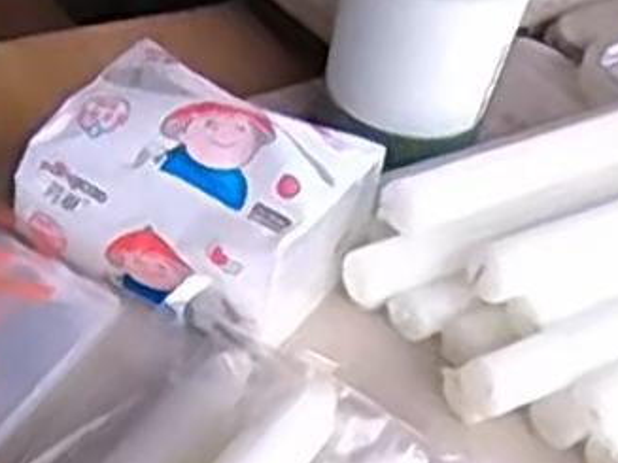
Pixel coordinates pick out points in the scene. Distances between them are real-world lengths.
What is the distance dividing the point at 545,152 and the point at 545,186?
0.024 meters

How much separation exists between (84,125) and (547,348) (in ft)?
0.647

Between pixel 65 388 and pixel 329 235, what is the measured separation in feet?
0.396

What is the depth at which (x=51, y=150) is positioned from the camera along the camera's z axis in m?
0.517

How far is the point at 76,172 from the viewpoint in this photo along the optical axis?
20.40 inches

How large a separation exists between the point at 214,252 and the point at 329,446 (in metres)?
0.094

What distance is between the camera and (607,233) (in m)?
0.545

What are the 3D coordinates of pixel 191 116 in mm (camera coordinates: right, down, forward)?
(-45, -44, 509)

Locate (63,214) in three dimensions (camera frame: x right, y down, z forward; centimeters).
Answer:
(-9.8, -0.7, 52.6)

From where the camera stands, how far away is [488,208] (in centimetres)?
54.1

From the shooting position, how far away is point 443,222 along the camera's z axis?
0.535 metres

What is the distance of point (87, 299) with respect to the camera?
19.99 inches

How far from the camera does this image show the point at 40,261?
51.5cm

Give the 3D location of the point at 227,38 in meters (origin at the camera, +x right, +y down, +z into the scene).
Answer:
(-0.054, -0.126, 0.877)

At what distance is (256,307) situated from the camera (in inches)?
19.42

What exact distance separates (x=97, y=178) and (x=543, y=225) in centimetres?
17.7

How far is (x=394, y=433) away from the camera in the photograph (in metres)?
0.455
